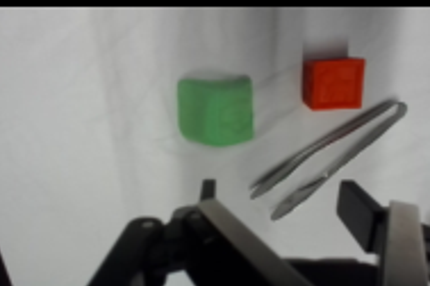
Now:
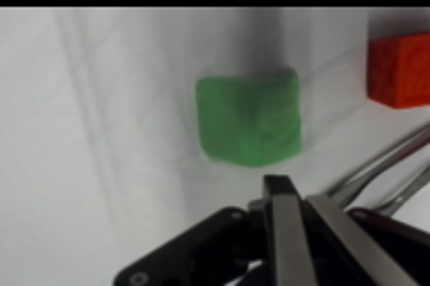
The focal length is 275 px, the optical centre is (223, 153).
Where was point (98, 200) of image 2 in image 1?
[99, 167]
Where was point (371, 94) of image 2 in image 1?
[304, 99]
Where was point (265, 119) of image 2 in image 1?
[224, 111]
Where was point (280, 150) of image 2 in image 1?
[236, 135]
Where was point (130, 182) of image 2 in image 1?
[125, 154]
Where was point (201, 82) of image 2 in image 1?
[181, 82]
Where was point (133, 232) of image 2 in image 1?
[124, 194]
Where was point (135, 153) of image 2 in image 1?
[129, 132]
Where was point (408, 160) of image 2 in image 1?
[331, 149]
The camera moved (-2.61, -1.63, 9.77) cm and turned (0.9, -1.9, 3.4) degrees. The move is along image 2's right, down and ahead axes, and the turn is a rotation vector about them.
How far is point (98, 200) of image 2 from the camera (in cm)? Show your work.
In image 1: (99, 167)
Lens distortion: small
Without the rotation = (99, 167) rotated by (-0.9, 1.9, -3.4) degrees = (111, 178)
Parallax in y = 178 - 200 = -22 px
Pixels from centre = 178 - 153 = 25 px
Depth = (focal length × move down - pixels from centre × move ahead) / parallax = (275 × (-1.63) - 25 × 9.77) / (-22) = (-448.25 - 244.25) / (-22) = -692.5 / (-22) = 31.5 cm
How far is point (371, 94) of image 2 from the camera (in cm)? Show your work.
In image 1: (304, 99)
Lens distortion: small
Without the rotation = (304, 99) rotated by (-0.9, 1.9, -3.4) degrees = (310, 98)
Parallax in x = 310 - 371 = -61 px
Pixels from centre = 310 - 223 = 87 px
Depth = (focal length × move right - pixels from centre × move ahead) / parallax = (275 × (-2.61) - 87 × 9.77) / (-61) = (-717.75 - 849.99) / (-61) = -1567.74 / (-61) = 25.7 cm
